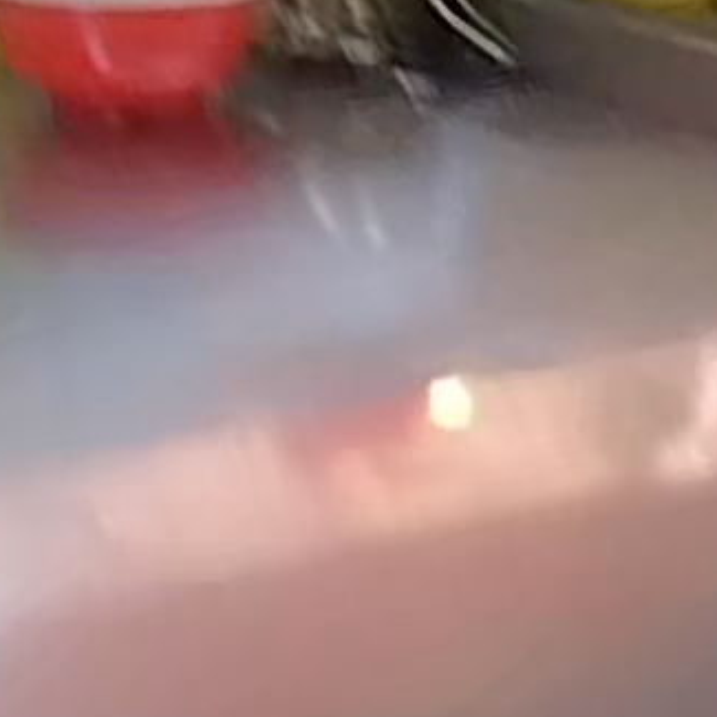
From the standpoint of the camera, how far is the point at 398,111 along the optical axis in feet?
2.50

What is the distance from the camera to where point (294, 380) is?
819 millimetres

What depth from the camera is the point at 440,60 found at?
0.77 metres

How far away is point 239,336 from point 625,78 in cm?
21.0

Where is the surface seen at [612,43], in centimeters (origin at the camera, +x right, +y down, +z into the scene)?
(11.2, -13.9, 75.2)

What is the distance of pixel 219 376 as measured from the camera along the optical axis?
0.81 m

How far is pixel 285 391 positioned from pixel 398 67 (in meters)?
0.17

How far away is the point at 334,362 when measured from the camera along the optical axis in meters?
0.82

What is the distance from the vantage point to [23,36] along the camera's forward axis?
2.256 feet

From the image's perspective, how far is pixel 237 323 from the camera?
2.608 ft

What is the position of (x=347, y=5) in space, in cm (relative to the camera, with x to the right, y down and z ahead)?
(-0.4, -15.5, 76.7)

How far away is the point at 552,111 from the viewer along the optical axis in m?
0.77

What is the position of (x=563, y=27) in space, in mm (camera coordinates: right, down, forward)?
(92, -148, 769)

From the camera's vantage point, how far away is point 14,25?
0.69 m
